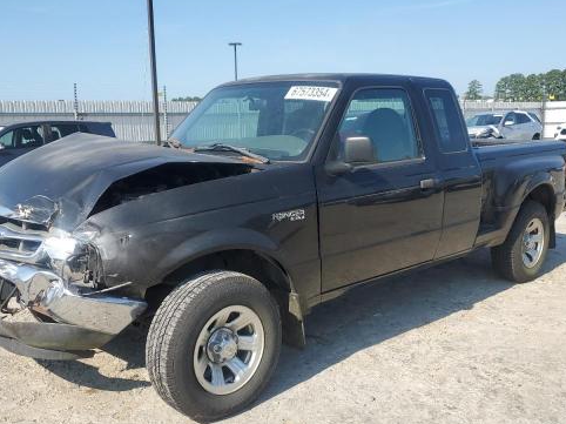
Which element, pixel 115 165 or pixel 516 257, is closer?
pixel 115 165

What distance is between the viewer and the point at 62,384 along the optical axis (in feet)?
12.0

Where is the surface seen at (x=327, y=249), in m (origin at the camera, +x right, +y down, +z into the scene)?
(0.29, 0.25, 3.81)

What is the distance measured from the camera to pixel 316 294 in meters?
3.84

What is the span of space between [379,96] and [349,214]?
3.44 ft

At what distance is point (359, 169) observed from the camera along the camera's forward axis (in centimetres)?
401

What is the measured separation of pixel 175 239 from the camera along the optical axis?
3.04 metres

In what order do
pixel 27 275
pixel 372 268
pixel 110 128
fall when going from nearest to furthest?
pixel 27 275 → pixel 372 268 → pixel 110 128

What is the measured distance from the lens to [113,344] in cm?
416

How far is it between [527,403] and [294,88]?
8.53 feet

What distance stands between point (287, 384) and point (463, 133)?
2.76 metres

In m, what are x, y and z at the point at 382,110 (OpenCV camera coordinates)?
(0.75, -0.76, 4.42)

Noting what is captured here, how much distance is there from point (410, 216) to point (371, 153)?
2.69ft

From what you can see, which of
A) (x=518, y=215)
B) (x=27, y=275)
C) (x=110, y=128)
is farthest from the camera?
(x=110, y=128)

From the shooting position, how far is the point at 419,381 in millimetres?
3768

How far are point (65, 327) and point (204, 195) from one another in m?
1.01

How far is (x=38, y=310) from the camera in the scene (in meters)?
3.01

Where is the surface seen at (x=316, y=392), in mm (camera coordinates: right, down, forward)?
(210, 1136, 3594)

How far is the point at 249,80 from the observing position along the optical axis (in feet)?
15.4

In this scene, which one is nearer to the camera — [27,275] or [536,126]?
[27,275]

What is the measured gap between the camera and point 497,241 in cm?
558

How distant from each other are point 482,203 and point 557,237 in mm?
3605

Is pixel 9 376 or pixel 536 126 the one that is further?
pixel 536 126
